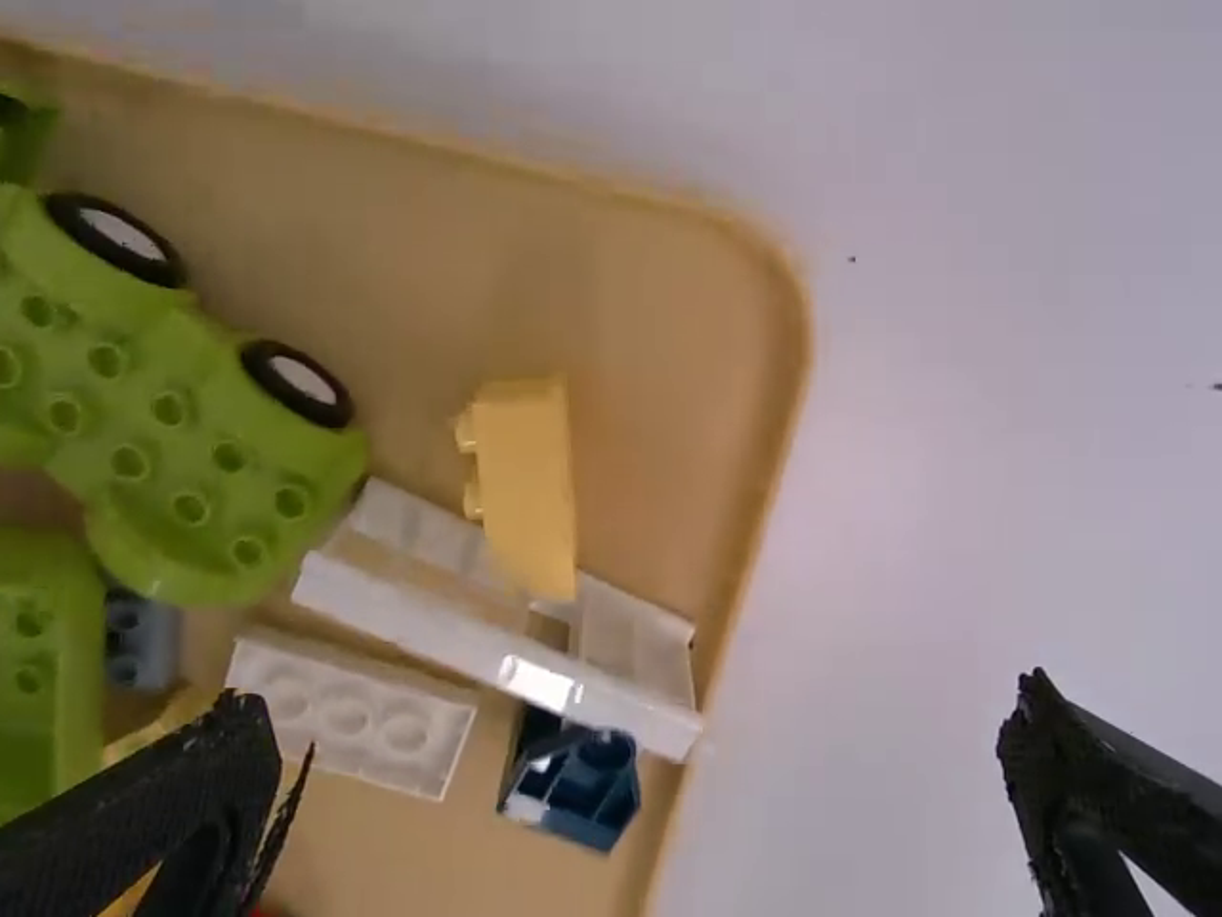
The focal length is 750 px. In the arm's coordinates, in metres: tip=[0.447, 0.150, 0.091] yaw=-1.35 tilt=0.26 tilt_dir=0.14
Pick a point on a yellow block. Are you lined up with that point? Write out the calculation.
Yellow block: pixel (522, 482)
Going straight down, the gripper lands at: (621, 513)
Offset right in the image ≈ -0.023 m
Offset up in the image ≈ 0.014 m
Image right, in the arm's axes = (cos(yaw), sin(yaw)) = (cos(-1.35), sin(-1.35)) = (0.219, -0.976)
Image up, in the arm's axes = (-sin(yaw), cos(yaw)) = (0.976, 0.219)
Move = offset right × image right + offset up × image up = -0.023 × (0.219, -0.976) + 0.014 × (0.976, 0.219) = (0.009, 0.026) m
Target = tip + move = (0.447, 0.150) + (0.009, 0.026) = (0.456, 0.176) m
Distance to move = √(0.009² + 0.026²) = 0.028 m
Lined up (within 0.02 m)? 0.028 ≥ 0.02, so no
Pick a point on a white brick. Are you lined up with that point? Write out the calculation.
White brick: pixel (352, 713)
Going straight down, the gripper lands at: (621, 513)
Offset right in the image ≈ -0.075 m
Offset up in the image ≈ -0.055 m
Image right, in the arm's axes = (cos(yaw), sin(yaw)) = (cos(-1.35), sin(-1.35)) = (0.219, -0.976)
Image up, in the arm's axes = (-sin(yaw), cos(yaw)) = (0.976, 0.219)
Move = offset right × image right + offset up × image up = -0.075 × (0.219, -0.976) + (-0.055) × (0.976, 0.219) = (-0.070, 0.061) m
Target = tip + move = (0.447, 0.150) + (-0.070, 0.061) = (0.377, 0.211) m
Distance to move = √((-0.070)² + 0.061²) = 0.093 m
Lined up (within 0.02 m)? 0.093 ≥ 0.02, so no
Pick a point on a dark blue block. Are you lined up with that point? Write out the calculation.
Dark blue block: pixel (573, 782)
Going straight down, the gripper lands at: (621, 513)
Offset right in the image ≈ -0.013 m
Offset up in the image ≈ -0.064 m
Image right, in the arm's axes = (cos(yaw), sin(yaw)) = (cos(-1.35), sin(-1.35)) = (0.219, -0.976)
Image up, in the arm's axes = (-sin(yaw), cos(yaw)) = (0.976, 0.219)
Move = offset right × image right + offset up × image up = -0.013 × (0.219, -0.976) + (-0.064) × (0.976, 0.219) = (-0.065, -0.001) m
Target = tip + move = (0.447, 0.150) + (-0.065, -0.001) = (0.382, 0.149) m
Distance to move = √((-0.065)² + (-0.001)²) = 0.065 m
Lined up (within 0.02 m)? 0.065 ≥ 0.02, so no
